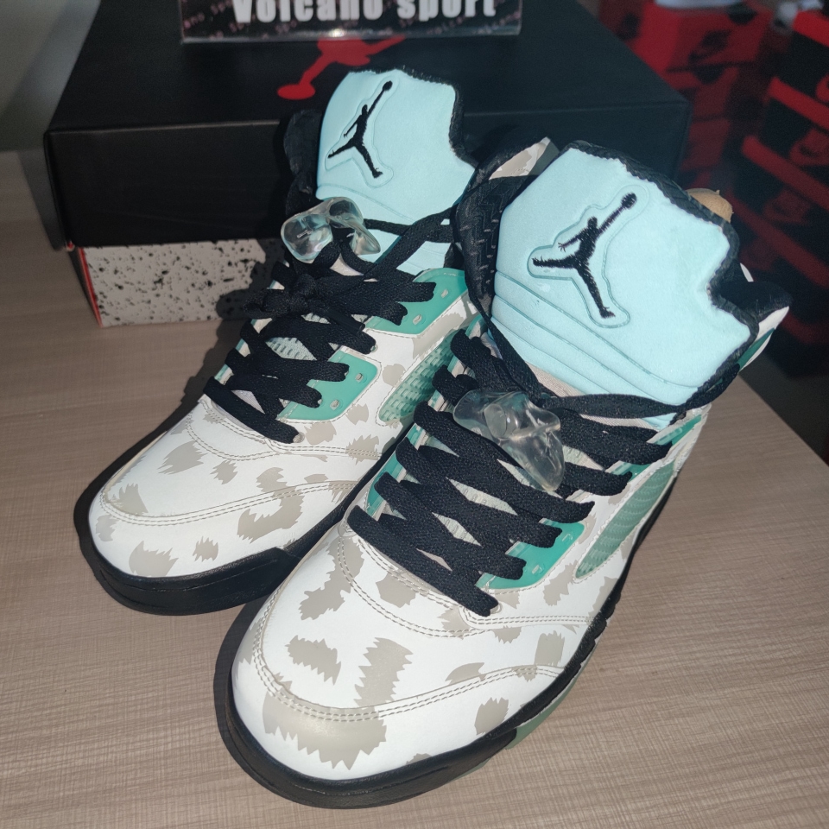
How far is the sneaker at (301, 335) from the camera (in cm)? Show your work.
Opposite edges: (445, 82), (151, 613)
Actual size parallel to the image plane ≈ 28.8 cm
Size in pixels = √((445 − 151)² + (613 − 82)²) = 607 px
Focal length ≈ 770 px
Distance from the camera = focal length × actual size / size in pixels = 770 × 28.8 / 607 = 36.5 cm
